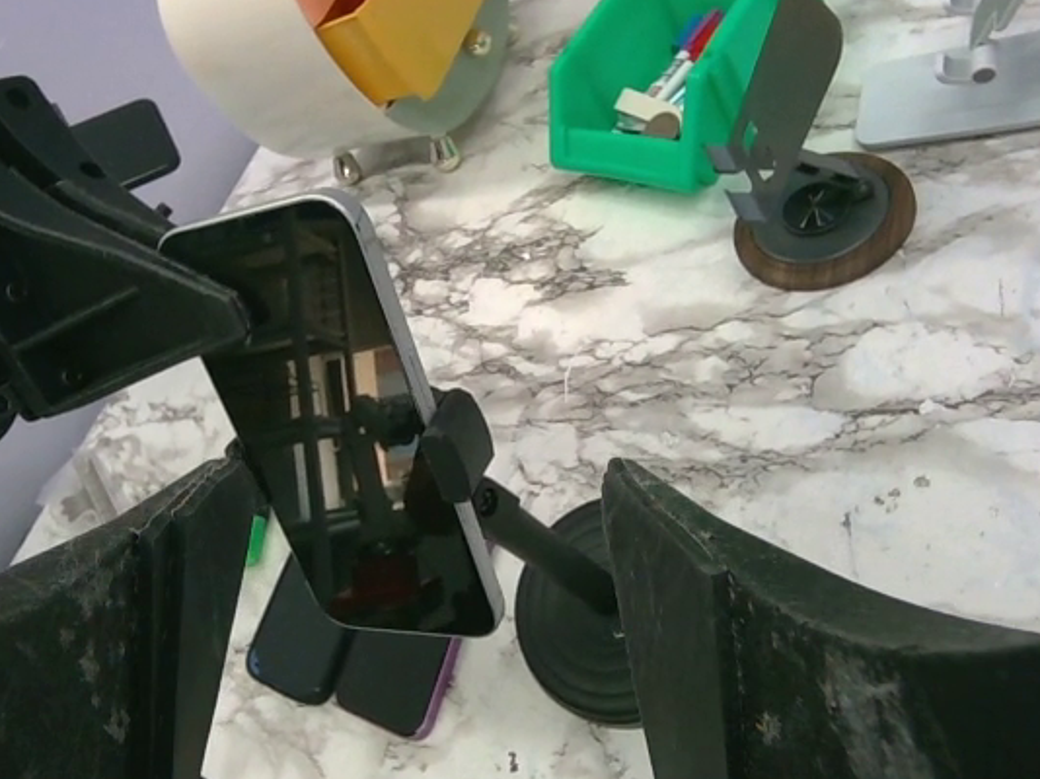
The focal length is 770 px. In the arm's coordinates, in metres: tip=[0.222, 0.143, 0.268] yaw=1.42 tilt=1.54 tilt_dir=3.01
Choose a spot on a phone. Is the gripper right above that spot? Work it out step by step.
Phone: at (326, 396)
Going straight down, the gripper lands at: (764, 736)
Offset right in the image ~ -0.048 m
Offset up in the image ~ 0.052 m
Image right, in the arm's axes = (cos(yaw), sin(yaw)) = (cos(1.42), sin(1.42)) = (0.150, 0.989)
Image up, in the arm's axes = (-sin(yaw), cos(yaw)) = (-0.989, 0.150)
Move = offset right * image right + offset up * image up = -0.048 * (0.150, 0.989) + 0.052 * (-0.989, 0.150) = (-0.059, -0.040) m
New position = tip + move = (0.222, 0.143) + (-0.059, -0.040) = (0.163, 0.103) m
Distance to move = sqrt((-0.059)**2 + (-0.040)**2) = 0.071 m
Lined up (within 0.02 m)? 0.071 >= 0.02, so no
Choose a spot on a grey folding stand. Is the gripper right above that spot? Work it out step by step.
Grey folding stand: at (998, 84)
Going straight down, the gripper lands at: (764, 736)
Offset right in the image ~ 0.204 m
Offset up in the image ~ 0.292 m
Image right, in the arm's axes = (cos(yaw), sin(yaw)) = (cos(1.42), sin(1.42)) = (0.150, 0.989)
Image up, in the arm's axes = (-sin(yaw), cos(yaw)) = (-0.989, 0.150)
Move = offset right * image right + offset up * image up = 0.204 * (0.150, 0.989) + 0.292 * (-0.989, 0.150) = (-0.258, 0.246) m
New position = tip + move = (0.222, 0.143) + (-0.258, 0.246) = (-0.036, 0.389) m
Distance to move = sqrt((-0.258)**2 + 0.246**2) = 0.356 m
Lined up (within 0.02 m)? 0.356 >= 0.02, so no
